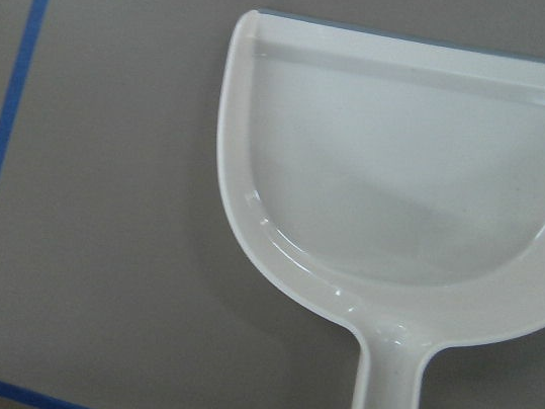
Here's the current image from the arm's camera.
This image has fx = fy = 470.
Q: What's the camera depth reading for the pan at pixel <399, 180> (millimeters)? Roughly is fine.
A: about 285mm
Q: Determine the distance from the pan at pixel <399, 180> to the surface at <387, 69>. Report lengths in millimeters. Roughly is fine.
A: about 67mm
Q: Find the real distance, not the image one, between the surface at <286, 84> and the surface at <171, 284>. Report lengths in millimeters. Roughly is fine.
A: about 143mm
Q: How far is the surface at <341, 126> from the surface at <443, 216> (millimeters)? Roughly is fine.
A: about 82mm
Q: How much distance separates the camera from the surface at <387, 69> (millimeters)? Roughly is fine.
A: about 279mm
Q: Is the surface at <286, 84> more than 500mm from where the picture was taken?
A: no
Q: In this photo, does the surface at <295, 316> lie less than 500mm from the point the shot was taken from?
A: yes
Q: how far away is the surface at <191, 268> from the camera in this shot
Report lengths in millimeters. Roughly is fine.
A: about 294mm
